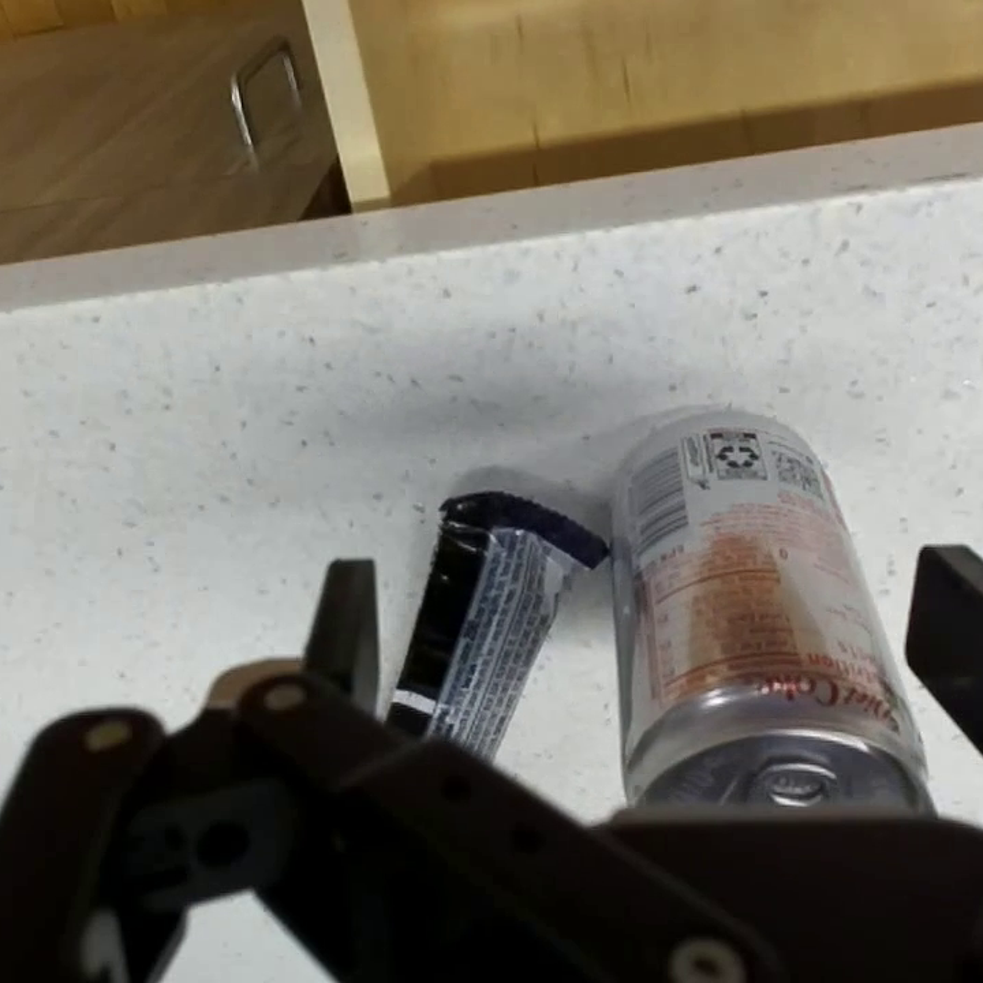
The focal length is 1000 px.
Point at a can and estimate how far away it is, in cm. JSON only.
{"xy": [761, 691], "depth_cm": 17.9}
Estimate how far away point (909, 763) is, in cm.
18.1
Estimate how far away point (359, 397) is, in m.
0.26
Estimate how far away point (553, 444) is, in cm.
26.5
